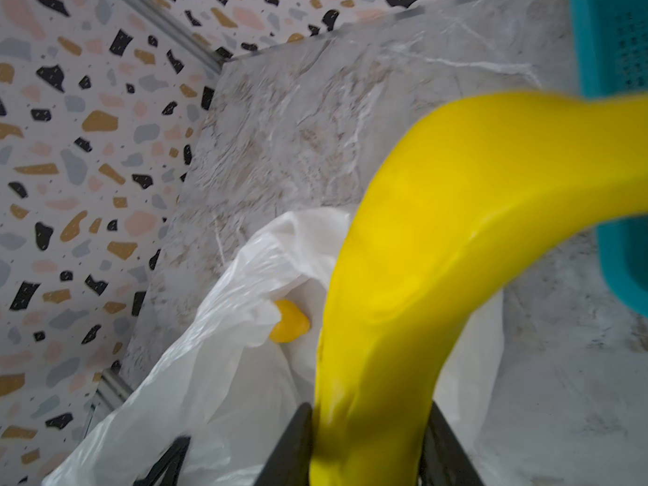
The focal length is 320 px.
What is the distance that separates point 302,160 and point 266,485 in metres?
0.51

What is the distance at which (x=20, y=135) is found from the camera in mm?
641

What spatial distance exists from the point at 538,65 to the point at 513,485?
41.0 cm

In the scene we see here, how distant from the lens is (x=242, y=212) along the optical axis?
2.008ft

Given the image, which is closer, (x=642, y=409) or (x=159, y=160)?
(x=642, y=409)

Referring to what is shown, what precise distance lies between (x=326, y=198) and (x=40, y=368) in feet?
2.20

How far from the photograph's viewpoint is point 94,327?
76.5cm

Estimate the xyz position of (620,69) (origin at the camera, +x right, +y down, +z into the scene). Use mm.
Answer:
(298, -165, 276)

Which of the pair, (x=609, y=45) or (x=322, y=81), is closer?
(x=609, y=45)

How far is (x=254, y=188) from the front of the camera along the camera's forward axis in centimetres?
60.9

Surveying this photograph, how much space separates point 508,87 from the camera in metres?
0.35

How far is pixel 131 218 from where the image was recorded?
0.78 m

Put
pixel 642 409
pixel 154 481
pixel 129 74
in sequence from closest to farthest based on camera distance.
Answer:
pixel 642 409
pixel 154 481
pixel 129 74

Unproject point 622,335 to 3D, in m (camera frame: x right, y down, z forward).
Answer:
(0.255, 0.074, 0.237)

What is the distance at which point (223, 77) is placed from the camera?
78.8 cm

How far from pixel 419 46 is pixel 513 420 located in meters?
0.46

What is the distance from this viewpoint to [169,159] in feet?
2.68

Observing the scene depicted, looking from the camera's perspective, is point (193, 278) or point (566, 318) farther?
point (193, 278)

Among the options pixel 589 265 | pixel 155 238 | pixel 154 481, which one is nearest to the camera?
pixel 589 265

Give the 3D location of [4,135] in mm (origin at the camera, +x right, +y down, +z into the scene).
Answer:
(-545, -176, 628)

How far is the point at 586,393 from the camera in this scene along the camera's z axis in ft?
0.81

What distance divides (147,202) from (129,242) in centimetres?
9.5

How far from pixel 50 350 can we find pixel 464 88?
88.5 centimetres
